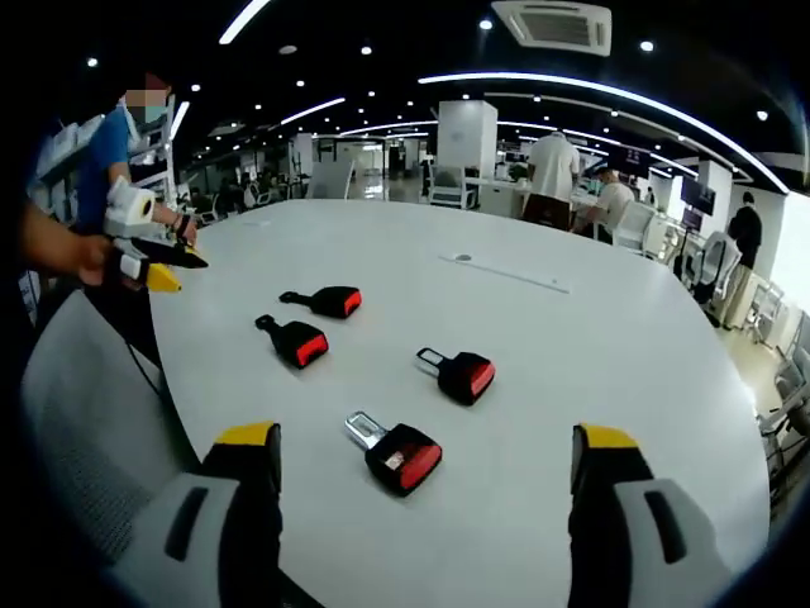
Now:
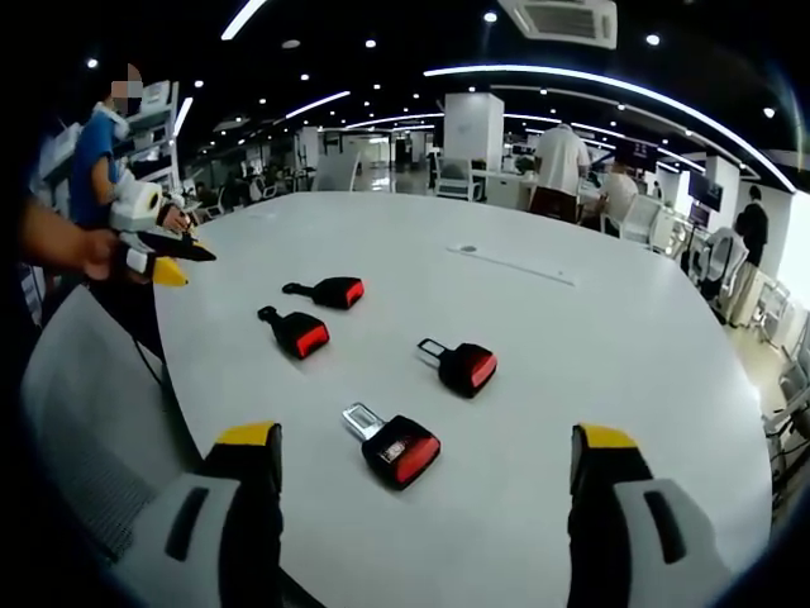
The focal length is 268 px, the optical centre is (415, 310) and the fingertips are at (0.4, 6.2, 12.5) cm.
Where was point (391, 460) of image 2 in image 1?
[395, 468]
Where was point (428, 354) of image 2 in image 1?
[427, 362]
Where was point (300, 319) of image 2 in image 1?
[299, 328]
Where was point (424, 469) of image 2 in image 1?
[426, 476]
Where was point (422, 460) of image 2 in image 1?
[424, 467]
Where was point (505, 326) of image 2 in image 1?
[502, 332]
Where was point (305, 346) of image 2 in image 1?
[304, 355]
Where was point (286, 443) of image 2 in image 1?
[285, 447]
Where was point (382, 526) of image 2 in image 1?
[386, 532]
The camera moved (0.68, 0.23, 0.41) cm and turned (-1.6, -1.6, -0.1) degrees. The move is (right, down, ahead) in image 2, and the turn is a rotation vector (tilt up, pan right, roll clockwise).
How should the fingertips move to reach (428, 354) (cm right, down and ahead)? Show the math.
Match in image 1: (427, 362)
Lens distortion: small
With the camera's turn undone = (427, 362) rotated by (1.6, 1.6, 0.1) degrees = (434, 354)
Shift in x = 434 - 428 = 6 px, too small to triangulate
Depth by eye ≈ 30.0 cm
Right of the camera = (x - centre x) × depth / focal length = (428 - 415) × 30.0 / 268 = 1.5 cm
Down from the camera = (y - centre y) × depth / focal length = (354 - 310) × 30.0 / 268 = 4.9 cm
Offset = (right, down, depth) - fingertips = (1.5, 4.9, 30.0) - (0.4, 6.2, 12.5) = (1.1, -1.3, 17.5) cm
If I closed now, would that point be between the fingertips? no
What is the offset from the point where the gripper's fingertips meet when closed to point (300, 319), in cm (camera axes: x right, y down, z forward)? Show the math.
Match in image 1: (299, 328)
Lens distortion: small
With the camera's turn undone = (299, 328) rotated by (1.6, 1.6, 0.1) degrees = (308, 320)
Shift in x = 308 - 300 = 8 px, too small to triangulate
Depth by eye ≈ 31.4 cm
Right of the camera ≈ -14.3 cm
Down from the camera ≈ 1.2 cm
Offset = (right, down, depth) - fingertips = (-14.3, 1.2, 31.4) - (0.4, 6.2, 12.5) = (-14.7, -5.0, 18.9) cm
If I closed now, would that point be between the fingertips? no
